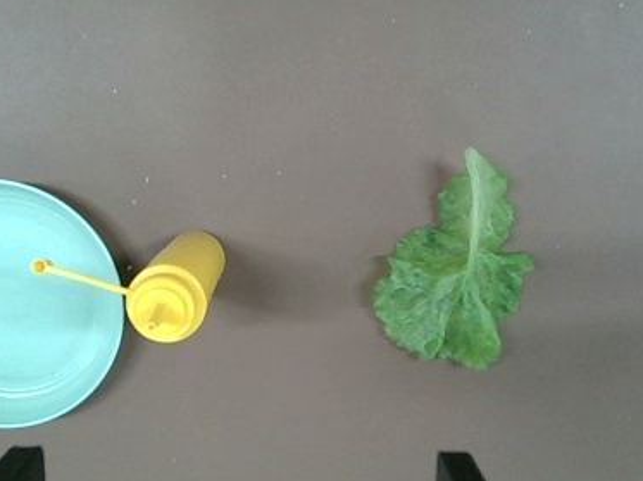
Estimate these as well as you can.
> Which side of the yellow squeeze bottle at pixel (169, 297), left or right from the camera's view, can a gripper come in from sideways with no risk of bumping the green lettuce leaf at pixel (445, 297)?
left
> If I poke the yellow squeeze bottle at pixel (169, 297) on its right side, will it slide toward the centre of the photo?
no
